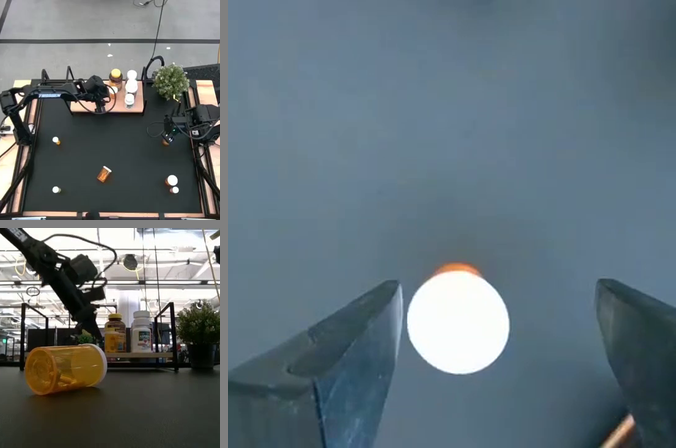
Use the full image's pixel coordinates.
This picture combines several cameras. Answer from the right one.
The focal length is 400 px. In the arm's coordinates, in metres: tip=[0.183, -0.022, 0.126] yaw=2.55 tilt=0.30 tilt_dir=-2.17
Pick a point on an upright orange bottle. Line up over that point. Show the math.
Upright orange bottle: at (457, 320)
Spot straight below the gripper: (475, 243)
Error right in the image ≈ -0.012 m
Error up in the image ≈ -0.029 m
Image right, in the arm's axes = (cos(yaw), sin(yaw)) = (cos(2.55), sin(2.55)) = (-0.830, 0.558)
Image up, in the arm's axes = (-sin(yaw), cos(yaw)) = (-0.558, -0.830)
Move = error right × image right + error up × image up = -0.012 × (-0.830, 0.558) + (-0.029) × (-0.558, -0.830) = (0.026, 0.017) m
Goal = tip + move = (0.183, -0.022) + (0.026, 0.017) = (0.209, -0.005) m
Distance to move = √(0.026² + 0.017²) = 0.031 m
Already lined up (within 0.02 m)? 0.031 ≥ 0.02, so no
